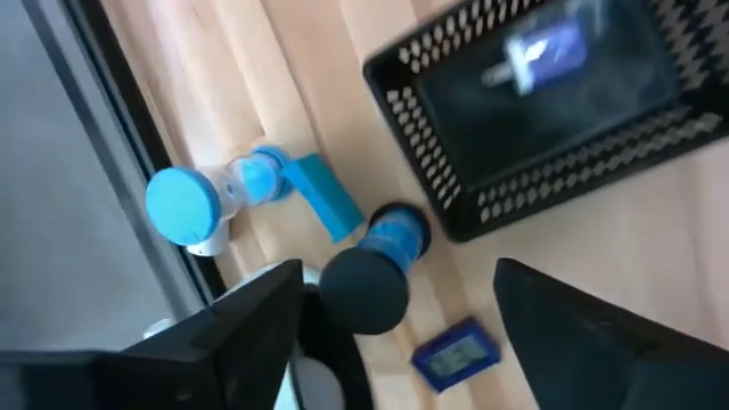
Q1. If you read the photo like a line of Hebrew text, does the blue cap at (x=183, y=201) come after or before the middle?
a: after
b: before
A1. a

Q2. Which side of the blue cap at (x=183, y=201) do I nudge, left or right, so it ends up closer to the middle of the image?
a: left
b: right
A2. a

